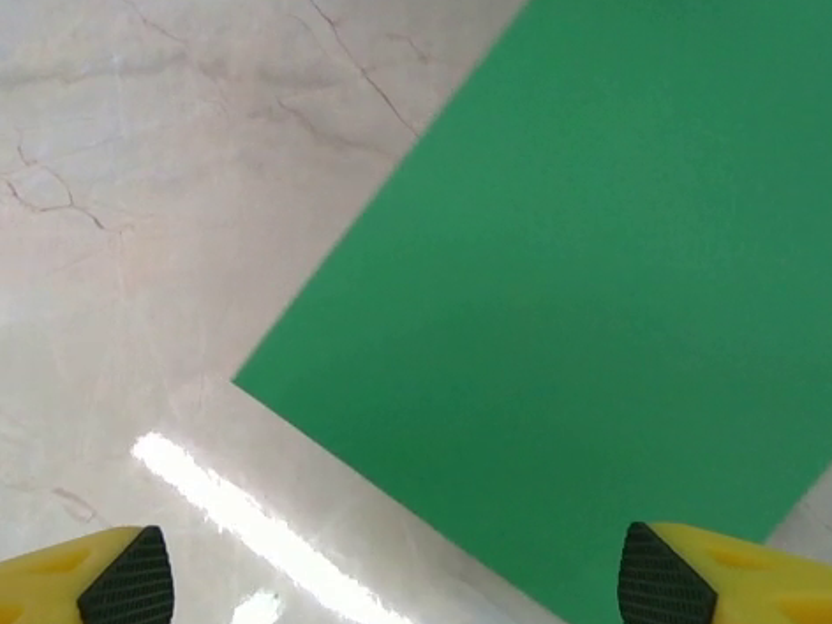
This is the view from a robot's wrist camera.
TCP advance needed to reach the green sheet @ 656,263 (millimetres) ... 40
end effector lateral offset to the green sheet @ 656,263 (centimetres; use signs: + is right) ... 4.4
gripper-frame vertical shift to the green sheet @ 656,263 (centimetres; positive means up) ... 2.7
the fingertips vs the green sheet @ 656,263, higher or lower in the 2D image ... lower
